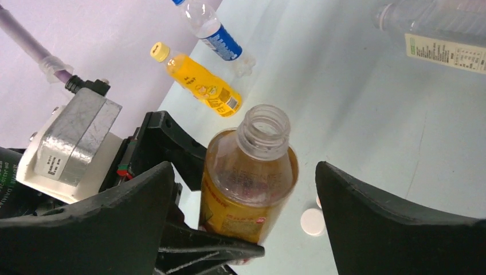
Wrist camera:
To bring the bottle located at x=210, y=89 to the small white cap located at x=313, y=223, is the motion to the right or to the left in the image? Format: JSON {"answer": "right"}
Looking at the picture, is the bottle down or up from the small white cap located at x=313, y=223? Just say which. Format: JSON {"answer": "up"}
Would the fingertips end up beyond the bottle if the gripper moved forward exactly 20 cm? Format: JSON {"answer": false}
